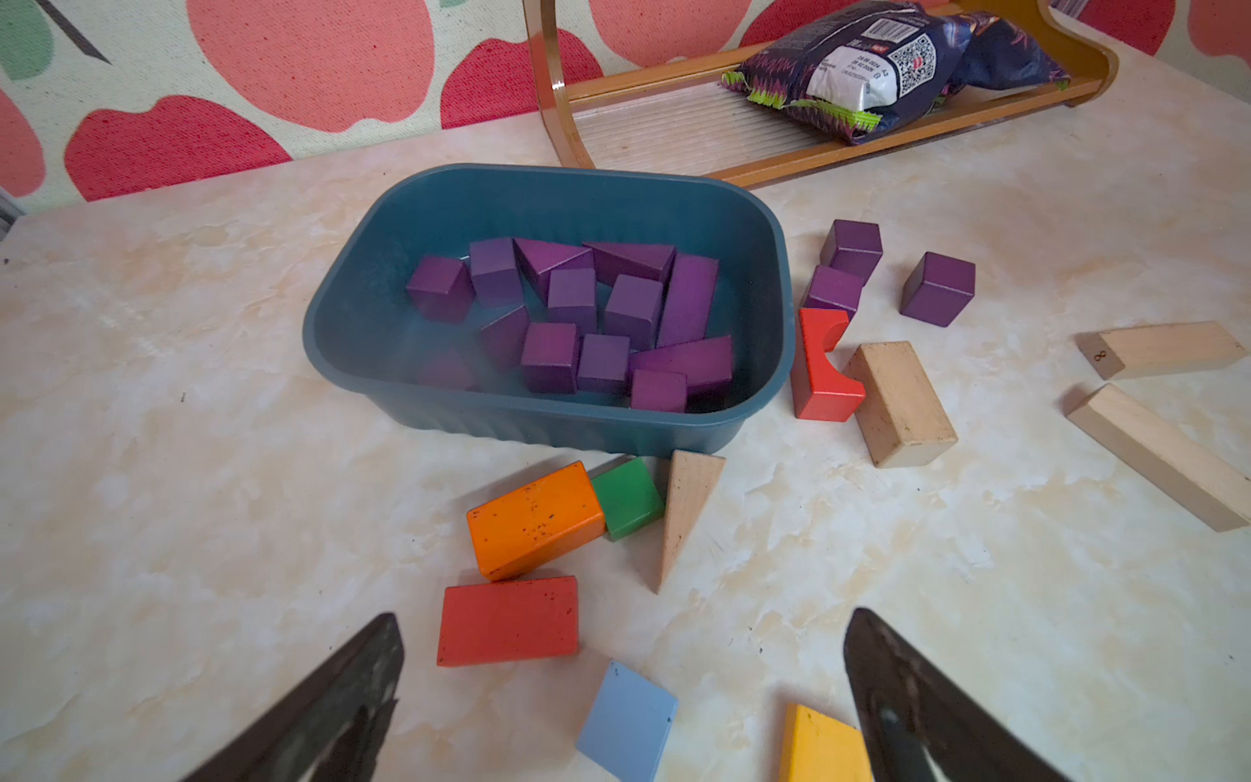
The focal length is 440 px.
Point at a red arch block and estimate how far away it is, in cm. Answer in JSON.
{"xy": [823, 365], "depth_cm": 24.2}
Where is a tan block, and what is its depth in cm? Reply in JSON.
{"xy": [900, 403], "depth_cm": 22.7}
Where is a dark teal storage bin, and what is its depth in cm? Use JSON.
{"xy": [339, 324], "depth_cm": 23.5}
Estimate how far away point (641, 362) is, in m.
0.264
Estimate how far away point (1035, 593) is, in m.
0.206
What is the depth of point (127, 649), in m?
0.204
